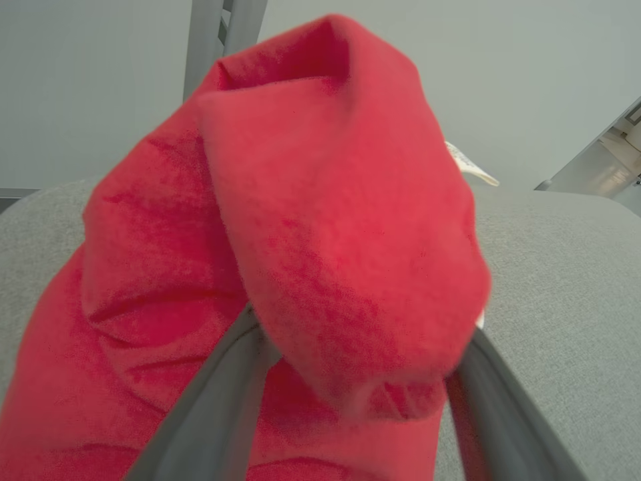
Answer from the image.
Prompt: Depth to the spot at (189, 136), please.
Response: Roughly 10.8 cm

Prompt: Looking at this photo, what's the depth of the seat at pixel (581, 300)?
Response: Roughly 29.8 cm

Prompt: Measure the straight-line distance from the seat at pixel (581, 300) to the spot at (43, 138).
Response: Roughly 66.0 cm

Prompt: closest to cam between the spot at (43, 138) and the spot at (27, 211)?
Response: The spot at (27, 211)

Prompt: Say which is more distant from the camera: the spot at (563, 351) or the spot at (573, 282).
Response: The spot at (573, 282)

Prompt: Check whether the distance from the camera to the spot at (45, 383) is below 20 cm.
Response: Yes

Prompt: What's the as-the-crow-flies distance from the spot at (15, 65) to the spot at (45, 383)?
Response: Roughly 43.5 cm

